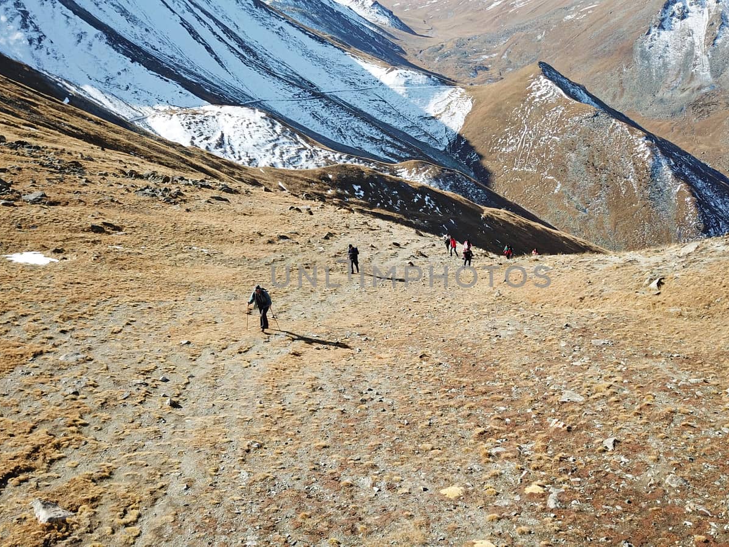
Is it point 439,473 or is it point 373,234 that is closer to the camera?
point 439,473

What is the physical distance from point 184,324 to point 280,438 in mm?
9828

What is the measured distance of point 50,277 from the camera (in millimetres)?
22438

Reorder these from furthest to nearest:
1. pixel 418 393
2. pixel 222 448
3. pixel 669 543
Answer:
pixel 418 393
pixel 222 448
pixel 669 543

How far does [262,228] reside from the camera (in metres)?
37.3

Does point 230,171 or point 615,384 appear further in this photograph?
point 230,171

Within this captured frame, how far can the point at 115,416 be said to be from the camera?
12457 millimetres

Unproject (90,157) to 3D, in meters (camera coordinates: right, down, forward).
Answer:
(-23.76, -10.12, 43.84)

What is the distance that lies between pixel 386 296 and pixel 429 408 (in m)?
13.2

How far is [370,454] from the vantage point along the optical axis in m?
10.7

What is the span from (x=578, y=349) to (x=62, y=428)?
47.9 ft

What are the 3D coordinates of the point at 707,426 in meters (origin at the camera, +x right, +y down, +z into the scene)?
(7.61, 3.39, 9.80)

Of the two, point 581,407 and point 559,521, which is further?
point 581,407

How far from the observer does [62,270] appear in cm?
2359

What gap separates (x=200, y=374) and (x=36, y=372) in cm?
427

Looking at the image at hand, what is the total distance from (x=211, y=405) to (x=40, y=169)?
104 feet

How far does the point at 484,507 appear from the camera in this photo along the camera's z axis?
856 centimetres

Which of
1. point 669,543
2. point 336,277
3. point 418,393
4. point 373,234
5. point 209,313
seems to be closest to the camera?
point 669,543

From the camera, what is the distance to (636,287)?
19.4m

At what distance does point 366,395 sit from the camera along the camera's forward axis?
13.8 meters

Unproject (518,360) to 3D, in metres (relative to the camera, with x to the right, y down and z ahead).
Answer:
(5.14, 2.88, 15.27)

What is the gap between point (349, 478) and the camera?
984 cm

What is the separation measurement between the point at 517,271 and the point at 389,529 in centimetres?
2181
